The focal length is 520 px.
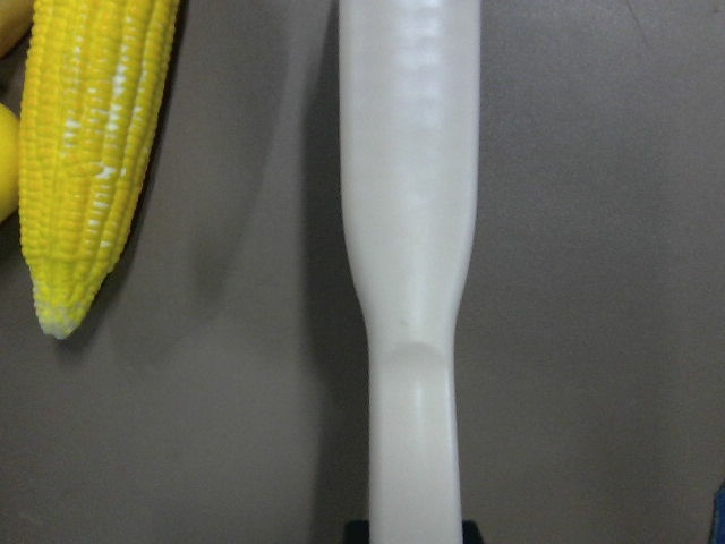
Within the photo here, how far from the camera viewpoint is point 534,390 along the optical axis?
22.3 centimetres

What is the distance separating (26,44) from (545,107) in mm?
234

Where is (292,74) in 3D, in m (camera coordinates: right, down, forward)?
(-0.031, -0.086, 0.229)

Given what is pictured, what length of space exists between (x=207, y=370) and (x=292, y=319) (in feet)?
0.153

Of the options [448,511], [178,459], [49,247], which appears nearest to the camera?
[448,511]

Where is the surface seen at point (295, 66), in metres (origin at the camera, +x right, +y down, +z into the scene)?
(-0.030, -0.089, 0.229)

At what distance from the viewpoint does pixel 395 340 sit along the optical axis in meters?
0.139

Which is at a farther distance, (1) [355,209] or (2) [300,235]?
(2) [300,235]

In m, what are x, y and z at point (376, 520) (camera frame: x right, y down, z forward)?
(0.003, 0.065, 0.136)

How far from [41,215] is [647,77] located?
0.805 ft

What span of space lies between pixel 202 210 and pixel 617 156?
0.589 ft

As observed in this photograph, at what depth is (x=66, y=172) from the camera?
19.3 centimetres

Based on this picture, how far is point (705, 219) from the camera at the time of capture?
0.213m

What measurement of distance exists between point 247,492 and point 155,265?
11.2 cm

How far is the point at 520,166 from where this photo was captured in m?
0.220

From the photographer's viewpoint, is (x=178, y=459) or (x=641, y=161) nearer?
(x=641, y=161)

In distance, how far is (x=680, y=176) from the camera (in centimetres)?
21.3

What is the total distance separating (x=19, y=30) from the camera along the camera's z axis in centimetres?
23.0

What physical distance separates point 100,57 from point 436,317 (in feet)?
0.504

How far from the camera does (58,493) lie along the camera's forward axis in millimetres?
251

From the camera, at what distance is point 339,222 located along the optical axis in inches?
9.05

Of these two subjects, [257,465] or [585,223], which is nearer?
[585,223]

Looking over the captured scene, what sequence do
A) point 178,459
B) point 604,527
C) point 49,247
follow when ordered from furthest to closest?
point 178,459
point 604,527
point 49,247
